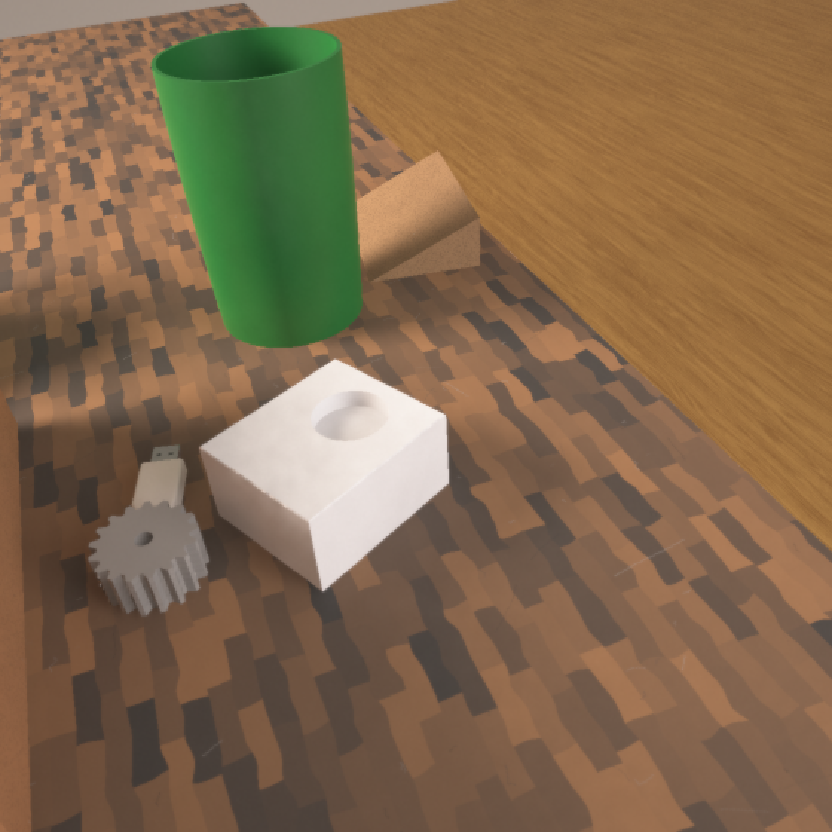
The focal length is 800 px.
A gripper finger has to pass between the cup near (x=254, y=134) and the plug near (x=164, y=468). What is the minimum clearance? 0.088 m.
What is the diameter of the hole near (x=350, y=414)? 0.032 m.
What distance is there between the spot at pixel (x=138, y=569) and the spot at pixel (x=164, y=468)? 0.067 m.
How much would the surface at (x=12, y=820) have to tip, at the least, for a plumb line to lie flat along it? 0°.
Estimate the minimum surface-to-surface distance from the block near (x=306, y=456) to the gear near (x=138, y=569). 0.015 m.
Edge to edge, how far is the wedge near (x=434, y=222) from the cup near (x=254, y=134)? 0.010 m.
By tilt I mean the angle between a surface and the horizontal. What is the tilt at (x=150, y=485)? 0°.
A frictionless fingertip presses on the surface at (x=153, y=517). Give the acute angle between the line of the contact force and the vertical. 0°.
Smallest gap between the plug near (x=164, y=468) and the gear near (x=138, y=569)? 0.006 m.
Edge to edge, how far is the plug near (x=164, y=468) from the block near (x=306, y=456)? 0.017 m.
